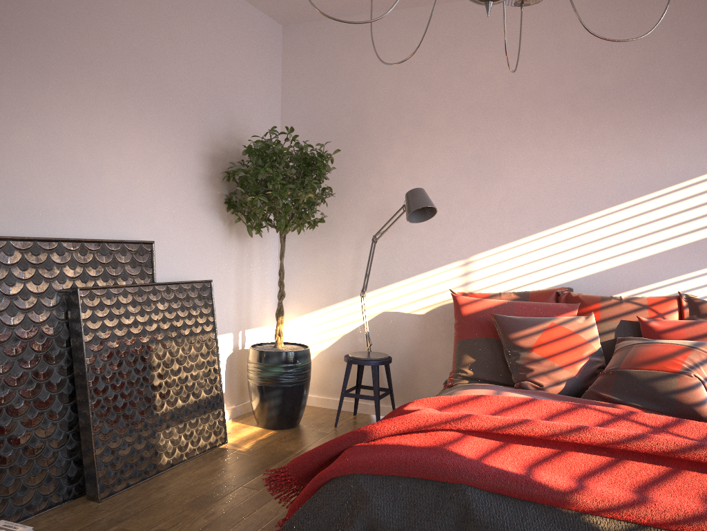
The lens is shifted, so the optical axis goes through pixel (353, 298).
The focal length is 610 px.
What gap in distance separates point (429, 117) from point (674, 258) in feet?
5.98

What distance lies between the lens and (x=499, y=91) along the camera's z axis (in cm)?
406

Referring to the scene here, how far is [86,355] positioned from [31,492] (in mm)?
643

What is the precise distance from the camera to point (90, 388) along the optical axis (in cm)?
290

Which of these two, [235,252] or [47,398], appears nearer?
[47,398]

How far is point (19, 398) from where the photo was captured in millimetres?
2668

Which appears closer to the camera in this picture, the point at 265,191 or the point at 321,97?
the point at 265,191

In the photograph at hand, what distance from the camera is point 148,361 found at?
3.25 metres

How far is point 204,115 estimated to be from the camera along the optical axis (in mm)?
3892

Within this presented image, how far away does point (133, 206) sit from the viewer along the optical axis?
11.1 ft

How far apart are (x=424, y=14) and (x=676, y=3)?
1.56 m

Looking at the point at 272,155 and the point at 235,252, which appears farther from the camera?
the point at 235,252

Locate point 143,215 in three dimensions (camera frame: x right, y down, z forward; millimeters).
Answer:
(-1185, -473, 3458)

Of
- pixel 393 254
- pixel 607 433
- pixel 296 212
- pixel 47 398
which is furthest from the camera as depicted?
pixel 393 254

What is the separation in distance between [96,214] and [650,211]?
320 cm

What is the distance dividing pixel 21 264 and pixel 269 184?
1531 mm

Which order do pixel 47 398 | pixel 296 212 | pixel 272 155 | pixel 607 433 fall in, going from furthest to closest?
pixel 296 212
pixel 272 155
pixel 47 398
pixel 607 433

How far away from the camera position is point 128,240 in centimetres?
323

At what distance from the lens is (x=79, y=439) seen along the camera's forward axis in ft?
9.72

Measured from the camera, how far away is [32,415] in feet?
8.95

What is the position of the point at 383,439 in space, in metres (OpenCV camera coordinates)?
(0.12, 0.55, 2.39)

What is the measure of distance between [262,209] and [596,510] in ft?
8.99

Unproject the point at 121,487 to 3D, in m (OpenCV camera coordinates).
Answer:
(-1.15, 0.93, 3.03)
